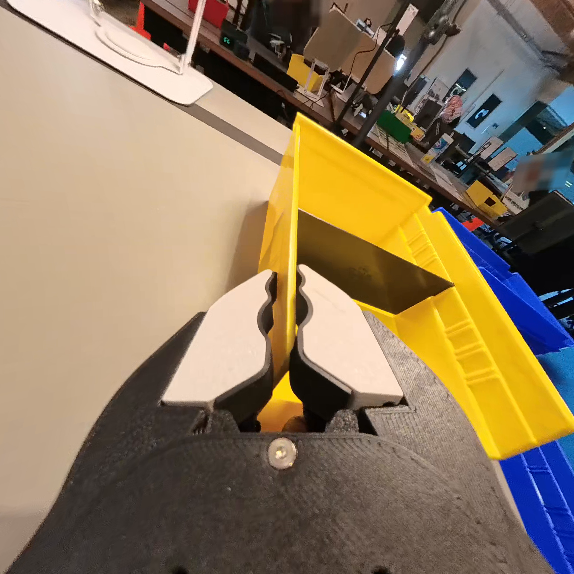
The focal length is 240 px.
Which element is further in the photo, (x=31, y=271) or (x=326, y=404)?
(x=31, y=271)

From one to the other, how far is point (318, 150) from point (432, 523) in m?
0.32

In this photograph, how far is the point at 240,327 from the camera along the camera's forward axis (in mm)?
87

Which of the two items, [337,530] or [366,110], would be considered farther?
[366,110]

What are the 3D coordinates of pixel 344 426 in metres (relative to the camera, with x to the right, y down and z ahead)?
(0.014, 0.033, 0.058)

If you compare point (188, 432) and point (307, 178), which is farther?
point (307, 178)

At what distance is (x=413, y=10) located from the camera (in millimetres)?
1169

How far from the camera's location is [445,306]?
0.25 metres

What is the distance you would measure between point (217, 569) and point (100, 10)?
63.9 cm

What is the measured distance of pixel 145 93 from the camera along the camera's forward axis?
33.4 cm

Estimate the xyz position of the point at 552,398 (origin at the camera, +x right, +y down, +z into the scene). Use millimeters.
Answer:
(184, 78, 167)

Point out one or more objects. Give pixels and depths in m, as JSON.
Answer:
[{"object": "blue bin", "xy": [534, 326], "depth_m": 0.423}, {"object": "dark divider", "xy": [357, 264], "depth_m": 0.242}, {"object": "beige table", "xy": [108, 217], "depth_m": 0.201}, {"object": "empty yellow bin", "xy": [372, 217], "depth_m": 0.349}]

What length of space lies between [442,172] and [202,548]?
8.537 ft

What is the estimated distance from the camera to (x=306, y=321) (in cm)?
9.0

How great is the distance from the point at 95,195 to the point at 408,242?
35.5cm

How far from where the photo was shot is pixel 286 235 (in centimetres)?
15.1

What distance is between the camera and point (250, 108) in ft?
1.60

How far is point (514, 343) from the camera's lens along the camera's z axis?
0.641ft
